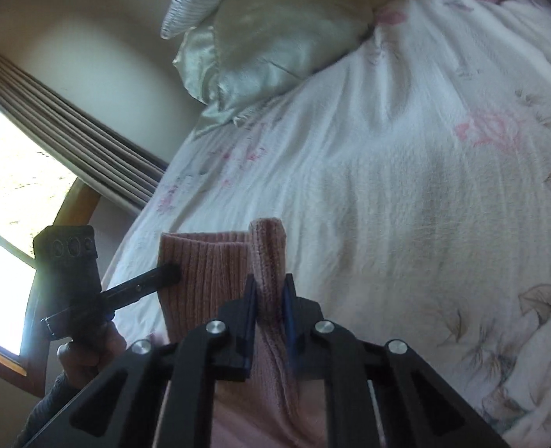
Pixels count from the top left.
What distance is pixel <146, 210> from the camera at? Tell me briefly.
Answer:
From where the picture was taken, pixel <146, 210> is about 71.0 centimeters away.
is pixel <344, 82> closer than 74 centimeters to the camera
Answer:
Yes
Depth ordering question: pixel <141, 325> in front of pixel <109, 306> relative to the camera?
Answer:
No
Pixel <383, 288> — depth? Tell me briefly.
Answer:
The depth of pixel <383, 288> is 15.1 centimeters.
